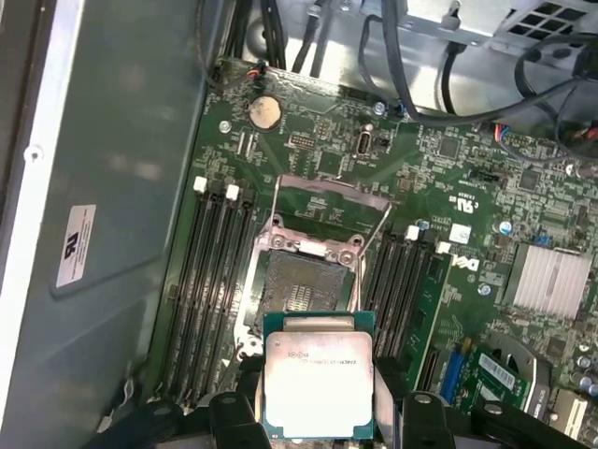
Tell me: the cpu at (x=320, y=392) or the motherboard at (x=420, y=159), which is nearer the camera? Reply in plain English.
Pretty sure it's the cpu.

Tell me: point (x=461, y=81) or point (x=62, y=429), which is nearer the camera? Reply in plain English.
Pretty sure it's point (x=62, y=429).

Tell me: point (x=28, y=405) or point (x=227, y=282), which is nearer the camera? Reply in plain English.
Pretty sure it's point (x=28, y=405).

Tell me: point (x=575, y=430) or point (x=36, y=400), which is nearer the camera? Reply in plain English.
Pretty sure it's point (x=36, y=400).

distance from camera to point (x=395, y=354)? Roughly is fine. Reply in plain English.
Depth: 0.25 metres.

